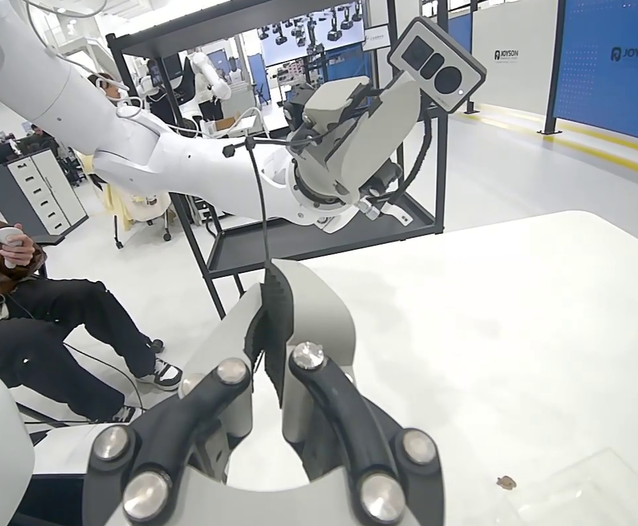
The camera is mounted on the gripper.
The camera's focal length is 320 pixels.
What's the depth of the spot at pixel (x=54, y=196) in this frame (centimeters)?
Roughly 228.7 centimeters from the viewpoint.

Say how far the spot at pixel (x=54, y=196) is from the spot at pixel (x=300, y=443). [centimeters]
Around 309.8 centimeters.

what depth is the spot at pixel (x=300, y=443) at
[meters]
It's roughly 0.086 meters from the lens.

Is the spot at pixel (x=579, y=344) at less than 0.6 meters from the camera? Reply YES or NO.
YES

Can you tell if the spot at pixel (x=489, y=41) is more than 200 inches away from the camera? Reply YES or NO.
NO

